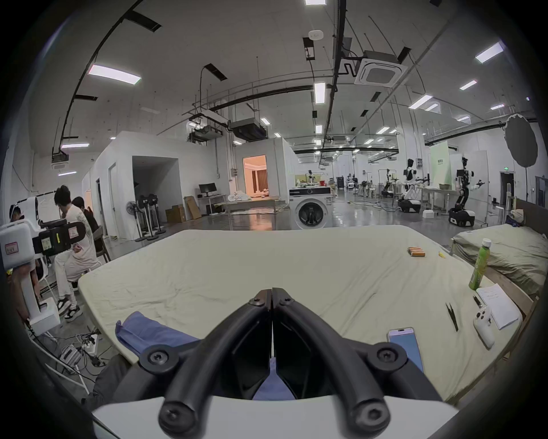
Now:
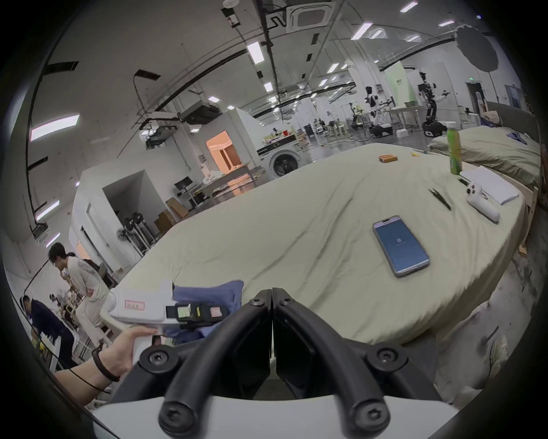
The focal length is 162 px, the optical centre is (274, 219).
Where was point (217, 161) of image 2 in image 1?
[246, 179]
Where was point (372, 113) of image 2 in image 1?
[406, 186]
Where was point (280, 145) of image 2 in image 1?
[314, 193]
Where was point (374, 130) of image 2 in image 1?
[402, 203]
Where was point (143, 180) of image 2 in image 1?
[172, 167]
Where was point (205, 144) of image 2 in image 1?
[241, 160]
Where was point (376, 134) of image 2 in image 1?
[403, 208]
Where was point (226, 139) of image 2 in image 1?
[262, 163]
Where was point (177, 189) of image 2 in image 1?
[199, 191]
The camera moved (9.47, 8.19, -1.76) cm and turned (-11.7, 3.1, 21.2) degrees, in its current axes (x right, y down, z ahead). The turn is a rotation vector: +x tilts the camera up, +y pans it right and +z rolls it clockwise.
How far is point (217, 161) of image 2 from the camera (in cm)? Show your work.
Same point in image 1: (246, 179)
Lens distortion: too large to triangulate
Depth ≈ 699.1 cm
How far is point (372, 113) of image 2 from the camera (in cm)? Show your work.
Same point in image 1: (406, 186)
Lens distortion: too large to triangulate
Depth ≈ 352.5 cm
